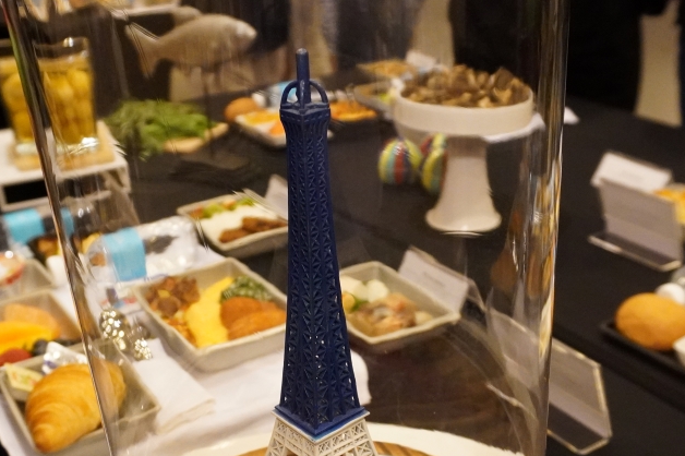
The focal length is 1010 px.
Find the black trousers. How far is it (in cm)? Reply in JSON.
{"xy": [588, 26], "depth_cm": 206.3}
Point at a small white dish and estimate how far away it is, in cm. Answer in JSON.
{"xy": [218, 350], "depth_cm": 98.6}
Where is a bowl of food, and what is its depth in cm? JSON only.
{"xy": [74, 409], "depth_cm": 93.5}
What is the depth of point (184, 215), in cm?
86.2
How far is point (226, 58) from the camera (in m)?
0.852
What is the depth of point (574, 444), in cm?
99.5
